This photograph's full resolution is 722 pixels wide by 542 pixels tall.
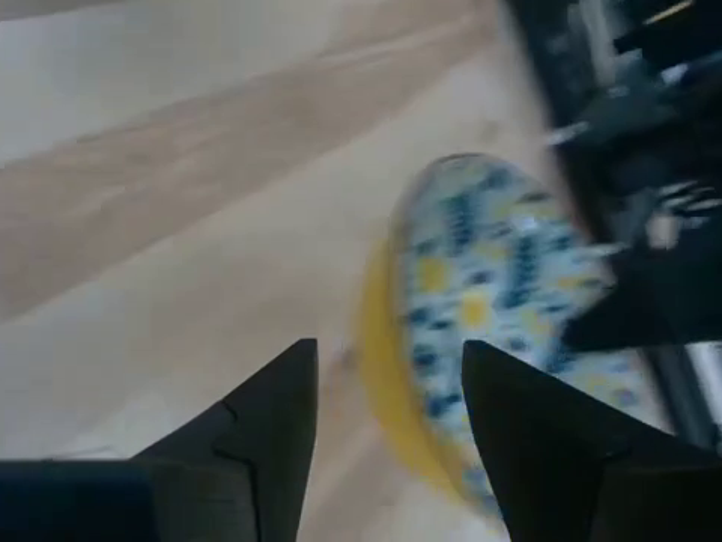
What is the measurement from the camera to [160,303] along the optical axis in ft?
0.603

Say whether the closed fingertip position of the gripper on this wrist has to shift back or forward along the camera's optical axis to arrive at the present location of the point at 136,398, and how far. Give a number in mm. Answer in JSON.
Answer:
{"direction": "forward", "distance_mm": 64}

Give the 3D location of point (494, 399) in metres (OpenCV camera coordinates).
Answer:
(0.024, 0.023, 0.088)

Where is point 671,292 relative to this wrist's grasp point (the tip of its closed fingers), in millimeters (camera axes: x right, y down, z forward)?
(101, -12, 63)

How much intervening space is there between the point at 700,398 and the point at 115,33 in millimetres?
597

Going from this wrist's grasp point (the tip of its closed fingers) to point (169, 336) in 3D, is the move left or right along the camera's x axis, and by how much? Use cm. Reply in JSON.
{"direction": "left", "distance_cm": 8.0}

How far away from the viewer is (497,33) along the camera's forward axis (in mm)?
374

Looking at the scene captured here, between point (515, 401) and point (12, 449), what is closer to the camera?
point (515, 401)

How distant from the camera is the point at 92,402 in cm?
16.4

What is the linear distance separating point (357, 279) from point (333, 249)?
0.068ft

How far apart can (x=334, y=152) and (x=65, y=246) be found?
135 millimetres

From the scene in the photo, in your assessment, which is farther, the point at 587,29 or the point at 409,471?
the point at 587,29

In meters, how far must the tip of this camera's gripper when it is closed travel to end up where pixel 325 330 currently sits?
0.126

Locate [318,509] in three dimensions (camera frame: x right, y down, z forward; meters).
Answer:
(-0.019, 0.107, 0.217)

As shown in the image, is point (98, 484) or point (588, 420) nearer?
point (98, 484)

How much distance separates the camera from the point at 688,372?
1.639ft

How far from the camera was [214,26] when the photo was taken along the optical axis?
0.215m

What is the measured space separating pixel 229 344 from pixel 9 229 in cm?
8.7

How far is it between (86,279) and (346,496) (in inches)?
5.89

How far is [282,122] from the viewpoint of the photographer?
0.233 meters

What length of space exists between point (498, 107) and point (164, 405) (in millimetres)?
304

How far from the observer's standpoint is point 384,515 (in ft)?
0.791

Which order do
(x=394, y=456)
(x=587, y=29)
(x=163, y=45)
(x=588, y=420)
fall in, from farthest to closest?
1. (x=587, y=29)
2. (x=394, y=456)
3. (x=163, y=45)
4. (x=588, y=420)

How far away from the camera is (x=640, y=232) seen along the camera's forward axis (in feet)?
1.434

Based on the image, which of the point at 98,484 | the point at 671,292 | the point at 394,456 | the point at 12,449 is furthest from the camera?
the point at 394,456

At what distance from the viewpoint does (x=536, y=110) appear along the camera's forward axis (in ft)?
1.307

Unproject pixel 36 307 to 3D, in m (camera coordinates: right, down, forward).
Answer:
(-0.108, 0.012, 0.157)
